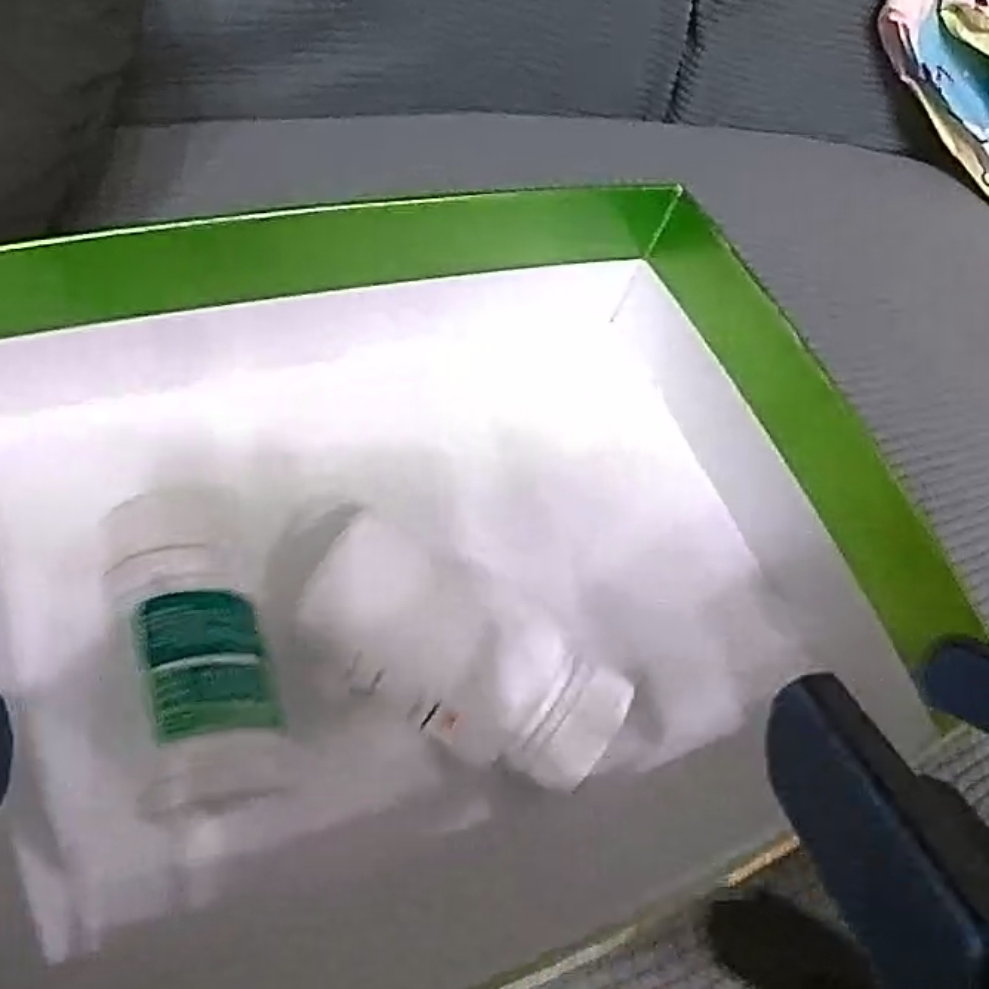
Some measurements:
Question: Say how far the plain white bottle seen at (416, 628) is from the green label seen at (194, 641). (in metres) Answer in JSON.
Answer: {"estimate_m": 0.050}

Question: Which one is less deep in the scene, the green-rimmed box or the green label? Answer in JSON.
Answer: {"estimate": "green label"}

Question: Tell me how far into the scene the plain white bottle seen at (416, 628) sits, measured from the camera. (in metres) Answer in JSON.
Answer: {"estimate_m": 0.204}

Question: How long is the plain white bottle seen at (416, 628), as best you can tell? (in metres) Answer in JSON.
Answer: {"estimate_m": 0.081}

